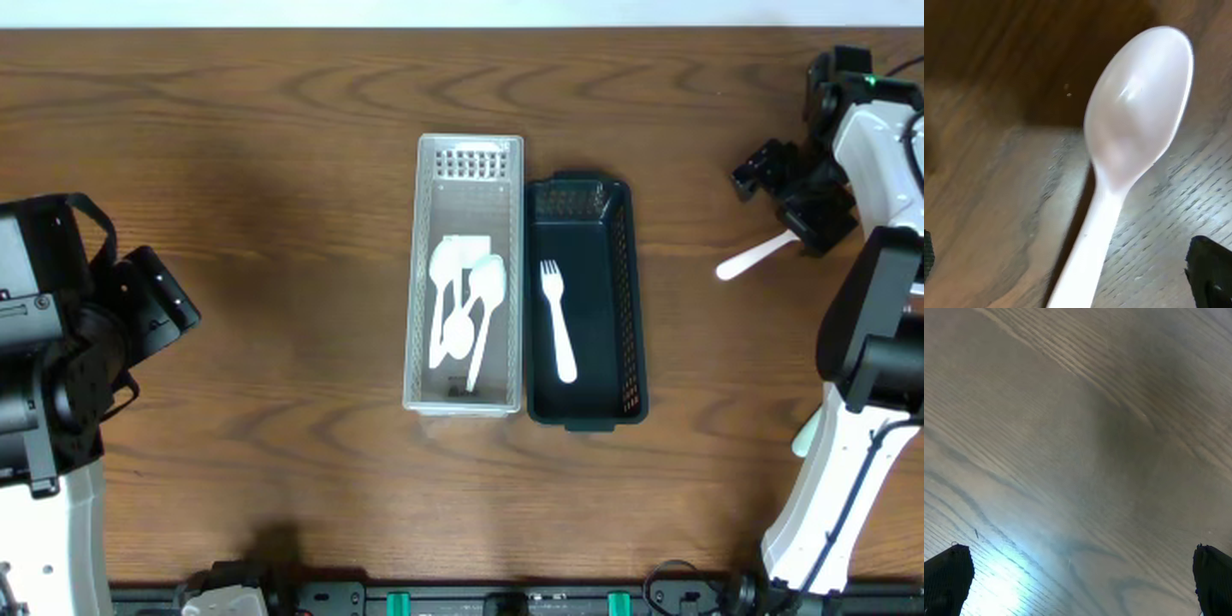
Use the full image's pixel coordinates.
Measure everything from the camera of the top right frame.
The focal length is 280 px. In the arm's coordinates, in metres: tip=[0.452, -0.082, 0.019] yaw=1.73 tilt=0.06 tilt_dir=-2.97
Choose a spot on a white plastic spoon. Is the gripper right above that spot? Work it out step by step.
White plastic spoon: at (1132, 103)
Where the gripper would land: (1057, 207)
Offset right in the picture: about 0.027 m
Offset up in the picture: about 0.047 m
Picture right, in the arm's axes = (cos(yaw), sin(yaw)) = (cos(1.73), sin(1.73)) = (-0.159, 0.987)
Picture up, in the arm's axes = (-sin(yaw), cos(yaw)) = (-0.987, -0.159)
Move = offset right * picture right + offset up * picture up = 0.027 * (-0.159, 0.987) + 0.047 * (-0.987, -0.159) = (-0.051, 0.019) m
New position = tip + move = (0.452, -0.082) + (-0.051, 0.019) = (0.401, -0.063) m
Length of the move = sqrt((-0.051)^2 + 0.019^2) = 0.054 m
Lined up (within 0.02 m)? 0.054 >= 0.02, so no
